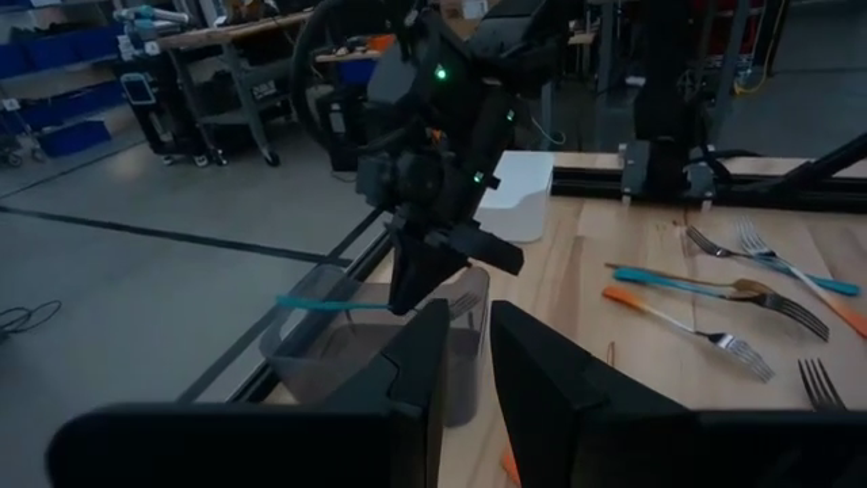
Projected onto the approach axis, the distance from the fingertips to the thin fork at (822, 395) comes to 20.0 cm.
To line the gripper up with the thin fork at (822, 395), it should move 30.8 cm to the right and 18.1 cm down.
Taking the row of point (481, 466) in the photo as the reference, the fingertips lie above it.
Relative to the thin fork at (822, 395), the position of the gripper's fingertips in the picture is higher.
